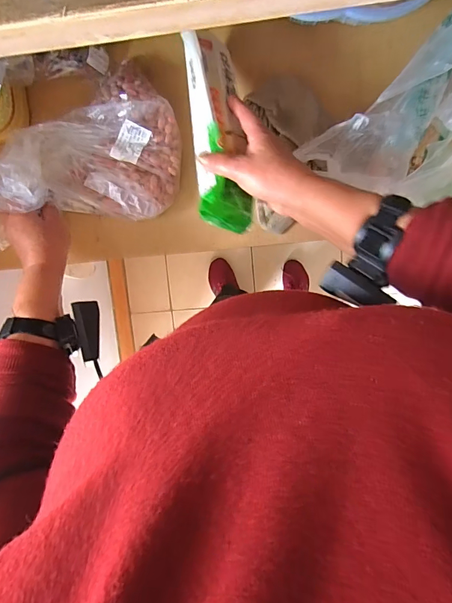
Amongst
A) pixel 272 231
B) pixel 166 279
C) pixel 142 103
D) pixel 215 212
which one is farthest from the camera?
pixel 166 279

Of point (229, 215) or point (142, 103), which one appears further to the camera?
point (142, 103)

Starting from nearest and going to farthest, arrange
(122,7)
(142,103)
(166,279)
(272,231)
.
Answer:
(122,7), (142,103), (272,231), (166,279)

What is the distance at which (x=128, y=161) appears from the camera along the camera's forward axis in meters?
0.490

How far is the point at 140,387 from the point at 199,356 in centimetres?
3.8

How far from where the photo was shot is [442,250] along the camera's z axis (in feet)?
0.945

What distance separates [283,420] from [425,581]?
0.242 feet

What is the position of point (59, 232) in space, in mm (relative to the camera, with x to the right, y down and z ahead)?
(-207, -86, 455)

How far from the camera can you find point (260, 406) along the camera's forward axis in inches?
7.30

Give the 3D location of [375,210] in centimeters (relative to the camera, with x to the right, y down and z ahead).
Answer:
(13.0, -7.9, 32.4)

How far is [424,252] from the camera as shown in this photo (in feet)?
0.972

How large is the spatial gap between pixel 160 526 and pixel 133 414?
0.207 feet

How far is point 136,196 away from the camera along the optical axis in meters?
0.483

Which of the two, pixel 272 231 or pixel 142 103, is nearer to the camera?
pixel 142 103

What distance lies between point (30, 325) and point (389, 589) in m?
0.386

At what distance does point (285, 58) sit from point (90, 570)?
590mm

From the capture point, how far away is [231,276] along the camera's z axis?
4.177 feet

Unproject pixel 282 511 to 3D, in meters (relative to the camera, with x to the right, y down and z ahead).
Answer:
(0.022, 0.081, 0.147)

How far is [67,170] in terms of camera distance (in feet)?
1.635

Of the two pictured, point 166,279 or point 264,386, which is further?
point 166,279

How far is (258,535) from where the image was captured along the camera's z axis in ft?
0.470

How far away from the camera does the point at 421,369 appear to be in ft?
0.581

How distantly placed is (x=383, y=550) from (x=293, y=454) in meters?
0.044
